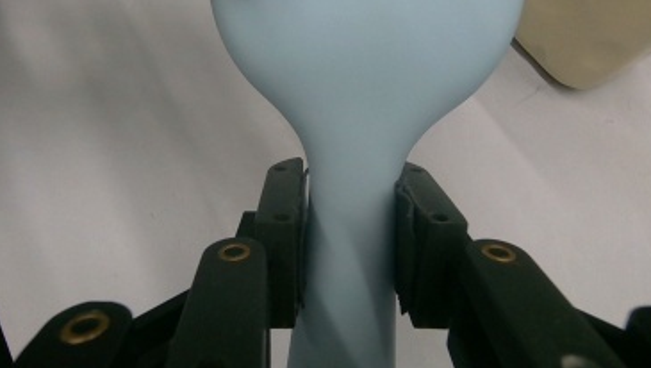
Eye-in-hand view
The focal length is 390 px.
Depth of pixel x=405, y=102 from the viewer? I need it in cm. Answer: It's about 9.2 centimeters away.
Distance from pixel x=188, y=113 to pixel x=395, y=86? I need it in cm. Answer: Roughly 13.8 centimeters.
What depth would a depth sensor at the camera report for pixel x=268, y=297? I need it in cm. Answer: It's roughly 6.7 centimeters from the lens.
How far away does pixel x=395, y=97 sit from the point where this was shot? I need it in cm. Answer: That's 9.1 centimeters.
In this picture, how far from the camera is pixel x=448, y=200? I need it in cm. Answer: Looks like 8.7 centimeters.
Relative to the camera, is pixel x=132, y=309 farther off than pixel x=188, y=113? Yes or no? Answer: no
